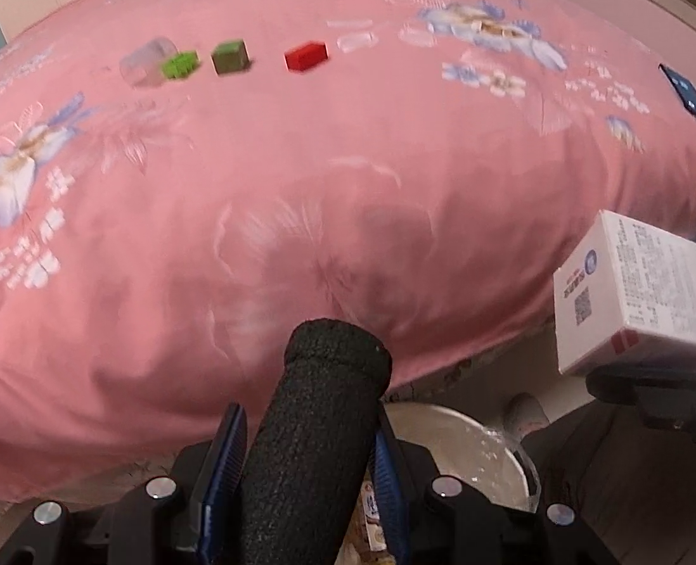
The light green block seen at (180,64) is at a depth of 35.5 centimeters.
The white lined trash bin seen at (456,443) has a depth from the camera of 42.6 centimeters.
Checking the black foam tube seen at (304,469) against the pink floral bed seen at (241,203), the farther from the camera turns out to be the pink floral bed.
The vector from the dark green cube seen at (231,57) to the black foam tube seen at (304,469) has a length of 40.0 centimeters.
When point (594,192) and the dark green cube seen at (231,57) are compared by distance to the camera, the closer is point (594,192).
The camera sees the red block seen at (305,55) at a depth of 33.7 centimeters.
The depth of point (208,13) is 51.4 centimeters.
